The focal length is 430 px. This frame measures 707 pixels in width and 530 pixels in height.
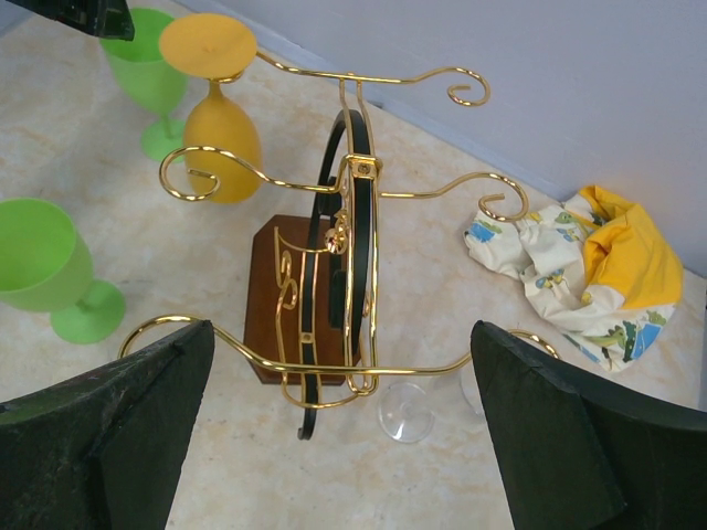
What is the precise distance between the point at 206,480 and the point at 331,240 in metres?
0.29

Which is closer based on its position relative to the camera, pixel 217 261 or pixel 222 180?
pixel 222 180

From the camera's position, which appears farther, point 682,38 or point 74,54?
point 74,54

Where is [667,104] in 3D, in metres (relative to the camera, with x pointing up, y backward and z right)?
(0.204, -0.531, 0.390)

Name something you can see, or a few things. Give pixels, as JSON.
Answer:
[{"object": "clear glass", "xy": [407, 411]}]

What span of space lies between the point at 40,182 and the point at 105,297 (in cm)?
18.2

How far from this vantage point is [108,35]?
384 millimetres

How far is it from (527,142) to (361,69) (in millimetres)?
285

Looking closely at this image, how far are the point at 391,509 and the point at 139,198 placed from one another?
47.5cm

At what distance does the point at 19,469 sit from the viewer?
61 mm

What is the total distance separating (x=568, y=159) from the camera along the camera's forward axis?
2.140 ft

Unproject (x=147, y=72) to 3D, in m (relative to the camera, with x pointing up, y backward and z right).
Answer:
(0.200, -0.436, -0.209)

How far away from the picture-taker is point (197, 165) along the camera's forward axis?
0.42 m

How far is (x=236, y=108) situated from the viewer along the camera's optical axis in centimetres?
41.3

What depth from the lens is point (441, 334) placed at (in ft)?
1.81

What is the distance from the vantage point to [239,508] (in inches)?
16.98

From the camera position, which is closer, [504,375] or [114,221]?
[504,375]

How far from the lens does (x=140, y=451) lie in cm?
9.7
